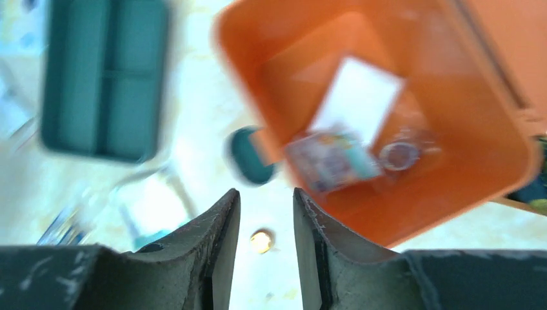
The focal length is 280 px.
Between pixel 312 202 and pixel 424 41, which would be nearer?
pixel 312 202

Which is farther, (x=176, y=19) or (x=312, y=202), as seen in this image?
(x=176, y=19)

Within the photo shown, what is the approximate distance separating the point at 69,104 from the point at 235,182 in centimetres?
25.2

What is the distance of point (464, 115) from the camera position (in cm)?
23.6

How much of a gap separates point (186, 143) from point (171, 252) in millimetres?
297

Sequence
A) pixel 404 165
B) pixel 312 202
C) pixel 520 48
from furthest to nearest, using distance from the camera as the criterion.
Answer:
pixel 404 165 > pixel 520 48 > pixel 312 202

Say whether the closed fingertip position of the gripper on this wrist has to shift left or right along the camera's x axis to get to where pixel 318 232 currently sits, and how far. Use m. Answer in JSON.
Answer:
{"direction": "right", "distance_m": 0.018}

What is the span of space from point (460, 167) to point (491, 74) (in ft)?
0.37

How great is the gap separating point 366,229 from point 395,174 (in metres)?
0.09

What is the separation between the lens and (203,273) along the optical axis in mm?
68

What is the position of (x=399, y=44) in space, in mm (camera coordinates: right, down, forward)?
(125, -111, 275)

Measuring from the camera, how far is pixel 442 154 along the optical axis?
30.0 cm

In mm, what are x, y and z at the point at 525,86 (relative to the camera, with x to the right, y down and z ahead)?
(170, -47, 187)

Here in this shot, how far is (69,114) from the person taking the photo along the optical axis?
1.219ft

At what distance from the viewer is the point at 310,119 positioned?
32.4 cm

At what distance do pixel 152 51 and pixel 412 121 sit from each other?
1.065 feet

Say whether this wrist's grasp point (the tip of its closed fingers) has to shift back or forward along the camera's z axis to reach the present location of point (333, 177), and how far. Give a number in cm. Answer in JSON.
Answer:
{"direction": "forward", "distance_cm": 14.3}

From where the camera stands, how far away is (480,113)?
0.21 m

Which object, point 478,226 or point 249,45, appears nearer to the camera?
point 249,45

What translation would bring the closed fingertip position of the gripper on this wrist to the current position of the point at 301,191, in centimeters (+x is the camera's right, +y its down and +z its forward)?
(1.8, -0.3, -1.0)

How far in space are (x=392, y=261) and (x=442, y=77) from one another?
0.825ft

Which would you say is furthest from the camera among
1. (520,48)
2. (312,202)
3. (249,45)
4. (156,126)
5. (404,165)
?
(156,126)

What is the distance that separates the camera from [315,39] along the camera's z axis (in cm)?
32.2

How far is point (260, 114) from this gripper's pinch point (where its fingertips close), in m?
0.08

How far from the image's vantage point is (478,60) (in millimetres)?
187

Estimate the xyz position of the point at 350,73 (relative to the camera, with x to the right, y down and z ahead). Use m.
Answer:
(0.081, -0.088, 0.295)

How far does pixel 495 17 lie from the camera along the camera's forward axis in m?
0.19
